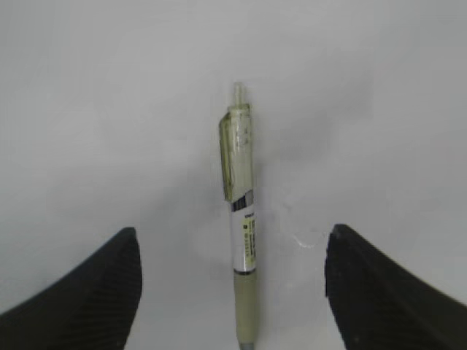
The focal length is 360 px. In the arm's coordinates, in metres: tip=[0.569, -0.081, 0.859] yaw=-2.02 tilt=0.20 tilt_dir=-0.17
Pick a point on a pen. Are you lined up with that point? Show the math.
Pen: pixel (236, 124)
Going straight down, the gripper lands at: (235, 184)
Error right in the picture ≈ 0.000 m
Error up in the picture ≈ 0.030 m
Picture right, in the arm's axes = (cos(yaw), sin(yaw)) = (cos(-2.02), sin(-2.02)) = (-0.434, -0.901)
Picture up, in the arm's axes = (-sin(yaw), cos(yaw)) = (0.901, -0.434)
Move = error right · picture right + error up · picture up = 0.000 · (-0.434, -0.901) + 0.030 · (0.901, -0.434) = (0.027, -0.013) m
New position = tip + move = (0.569, -0.081) + (0.027, -0.013) = (0.596, -0.094) m
Distance to move = √(0.027² + (-0.013)²) = 0.030 m
Lined up (within 0.02 m)? 0.030 ≥ 0.02, so no
